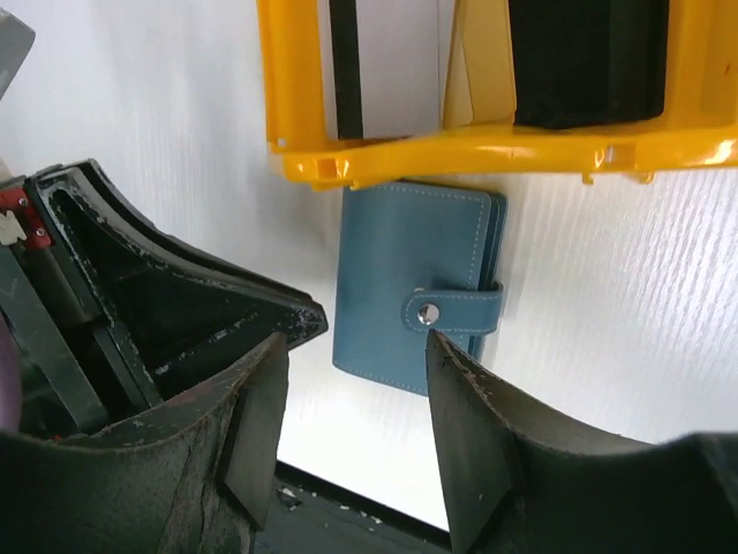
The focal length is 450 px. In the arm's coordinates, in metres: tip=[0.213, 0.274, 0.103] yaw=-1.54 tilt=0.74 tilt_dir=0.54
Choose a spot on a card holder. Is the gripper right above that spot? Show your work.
Card holder: at (419, 242)
Spot straight below the gripper: (421, 290)
Error right in the picture ≈ -0.002 m
Error up in the picture ≈ 0.022 m
Picture right, in the arm's axes = (cos(yaw), sin(yaw)) = (cos(-1.54), sin(-1.54)) = (0.031, -1.000)
Picture up, in the arm's axes = (-sin(yaw), cos(yaw)) = (1.000, 0.031)
Move = error right × picture right + error up × picture up = -0.002 × (0.031, -1.000) + 0.022 × (1.000, 0.031) = (0.022, 0.003) m
Goal = tip + move = (0.213, 0.274) + (0.022, 0.003) = (0.235, 0.277) m
Length of the move = √(0.022² + 0.003²) = 0.022 m
Lined up (within 0.02 m)? 0.022 ≥ 0.02, so no
